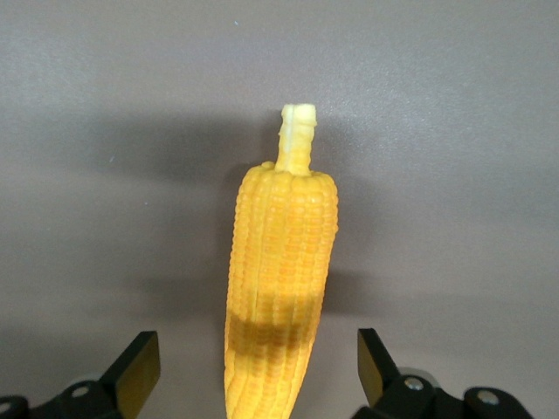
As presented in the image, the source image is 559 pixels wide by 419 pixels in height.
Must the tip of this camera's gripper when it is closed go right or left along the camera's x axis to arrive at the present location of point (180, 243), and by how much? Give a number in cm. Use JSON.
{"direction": "left", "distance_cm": 4.5}

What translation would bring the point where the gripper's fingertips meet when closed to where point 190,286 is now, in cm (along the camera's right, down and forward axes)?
(-4.1, -1.6, 3.0)

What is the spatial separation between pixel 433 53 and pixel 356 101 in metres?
0.04

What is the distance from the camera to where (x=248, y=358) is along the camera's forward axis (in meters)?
0.16

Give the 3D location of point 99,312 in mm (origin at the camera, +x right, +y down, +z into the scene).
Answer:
(-109, 61, 200)

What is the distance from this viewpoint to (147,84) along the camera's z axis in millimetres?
169

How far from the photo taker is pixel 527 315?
0.620 ft

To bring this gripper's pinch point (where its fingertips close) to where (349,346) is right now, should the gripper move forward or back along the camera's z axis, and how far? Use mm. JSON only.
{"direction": "forward", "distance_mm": 35}

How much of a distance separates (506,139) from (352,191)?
0.08m

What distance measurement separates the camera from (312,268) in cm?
15.1

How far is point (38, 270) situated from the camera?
0.20 m

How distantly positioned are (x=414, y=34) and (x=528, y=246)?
12.6 cm

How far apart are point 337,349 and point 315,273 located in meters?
0.07

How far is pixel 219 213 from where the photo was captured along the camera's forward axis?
0.600ft

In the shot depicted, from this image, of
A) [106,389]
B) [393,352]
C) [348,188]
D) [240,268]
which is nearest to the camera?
[106,389]

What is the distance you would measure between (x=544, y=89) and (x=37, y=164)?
0.859 feet

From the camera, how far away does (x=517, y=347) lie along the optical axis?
0.636 feet

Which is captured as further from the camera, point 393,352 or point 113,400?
point 393,352

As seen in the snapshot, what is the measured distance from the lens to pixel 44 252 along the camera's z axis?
0.19 m

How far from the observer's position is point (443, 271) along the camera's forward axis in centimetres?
18.6

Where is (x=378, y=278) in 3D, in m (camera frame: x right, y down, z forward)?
(0.054, 0.038, 0.188)

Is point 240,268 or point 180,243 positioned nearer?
point 240,268

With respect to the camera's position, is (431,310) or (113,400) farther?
(431,310)

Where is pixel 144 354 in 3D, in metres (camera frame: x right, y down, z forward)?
(-0.054, 0.057, 0.133)

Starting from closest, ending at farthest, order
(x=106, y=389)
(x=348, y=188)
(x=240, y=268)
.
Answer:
(x=106, y=389) < (x=240, y=268) < (x=348, y=188)

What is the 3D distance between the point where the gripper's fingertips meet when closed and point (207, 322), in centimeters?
4.8
